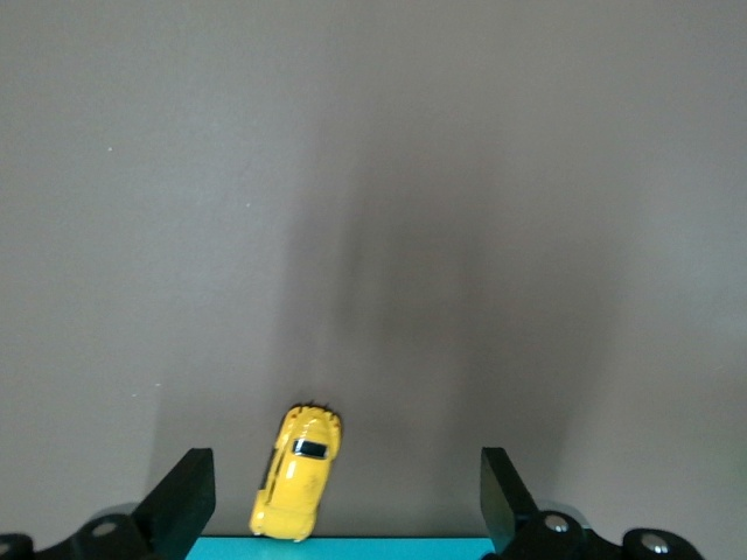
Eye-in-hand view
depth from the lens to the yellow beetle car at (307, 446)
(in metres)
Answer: It's roughly 0.326m from the lens.
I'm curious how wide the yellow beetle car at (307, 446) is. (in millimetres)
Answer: Looks like 46mm.
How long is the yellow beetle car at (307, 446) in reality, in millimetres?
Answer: 106mm.
